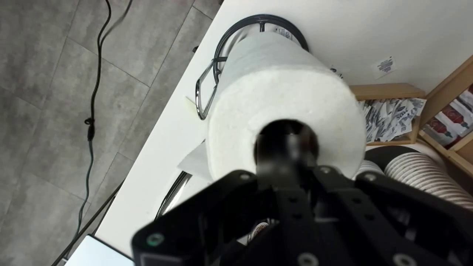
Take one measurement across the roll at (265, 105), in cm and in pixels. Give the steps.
Real size ≈ 8.8 cm
Endpoints: (211, 107), (358, 103)
Apparent size = √((358 - 211)² + (107 - 103)²) = 147 px
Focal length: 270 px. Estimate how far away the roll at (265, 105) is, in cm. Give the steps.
Distance from the camera = focal length · real size / apparent size = 270 · 8.8 / 147 = 16.2 cm
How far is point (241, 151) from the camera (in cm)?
17.7
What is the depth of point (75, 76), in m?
1.412
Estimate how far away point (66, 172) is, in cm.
166.4
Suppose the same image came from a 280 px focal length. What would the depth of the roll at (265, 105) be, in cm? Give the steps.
Distance from the camera = focal length · real size / apparent size = 280 · 8.8 / 147 = 16.8 cm
